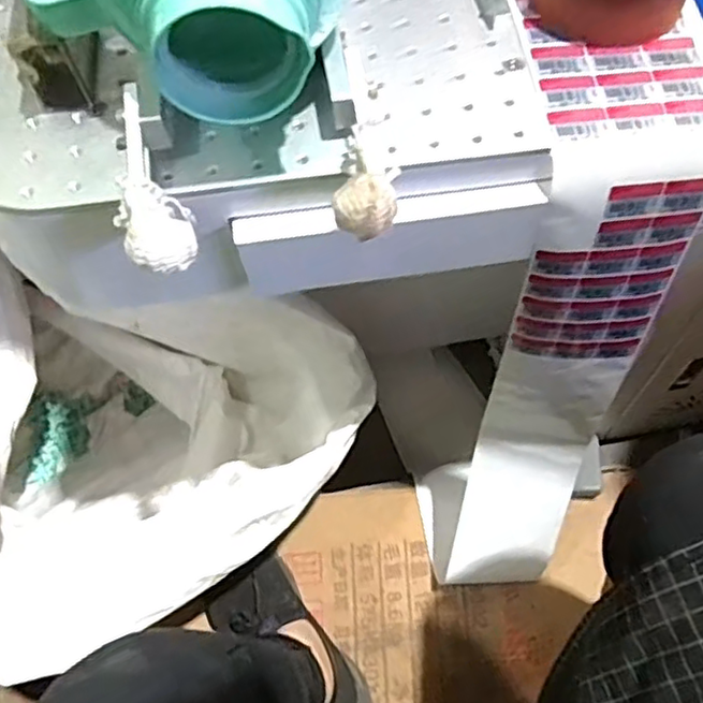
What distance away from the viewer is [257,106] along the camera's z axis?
0.350 meters

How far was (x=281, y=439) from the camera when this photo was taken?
84.8 centimetres

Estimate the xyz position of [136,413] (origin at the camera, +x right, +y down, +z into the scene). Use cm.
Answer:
(-29.3, 8.6, 101.1)

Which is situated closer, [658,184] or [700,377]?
[658,184]

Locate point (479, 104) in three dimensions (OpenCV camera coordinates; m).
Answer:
(0.074, -0.143, 0.408)

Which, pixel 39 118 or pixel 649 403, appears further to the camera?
pixel 649 403

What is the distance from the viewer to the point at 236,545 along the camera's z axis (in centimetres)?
65.5

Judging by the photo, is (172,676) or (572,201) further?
(572,201)

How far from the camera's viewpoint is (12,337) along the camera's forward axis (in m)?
0.874

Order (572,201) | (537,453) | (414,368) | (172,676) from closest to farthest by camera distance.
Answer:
(172,676), (572,201), (537,453), (414,368)

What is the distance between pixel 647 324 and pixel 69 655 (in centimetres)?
52.7

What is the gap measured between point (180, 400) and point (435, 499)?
13.32 inches

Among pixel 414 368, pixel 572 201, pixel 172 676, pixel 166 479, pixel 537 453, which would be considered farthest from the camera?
pixel 414 368

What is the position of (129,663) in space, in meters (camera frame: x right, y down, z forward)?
(-0.114, 0.161, 0.379)

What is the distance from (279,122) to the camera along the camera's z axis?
1.339 ft

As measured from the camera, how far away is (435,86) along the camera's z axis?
1.358 feet

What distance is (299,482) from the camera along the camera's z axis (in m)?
0.676

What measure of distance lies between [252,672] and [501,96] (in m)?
0.373

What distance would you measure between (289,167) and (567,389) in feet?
1.069

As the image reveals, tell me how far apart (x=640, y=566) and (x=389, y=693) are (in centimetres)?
46.3

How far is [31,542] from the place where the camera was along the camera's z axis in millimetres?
762

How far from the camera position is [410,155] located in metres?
0.397

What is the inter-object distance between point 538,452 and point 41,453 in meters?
0.671
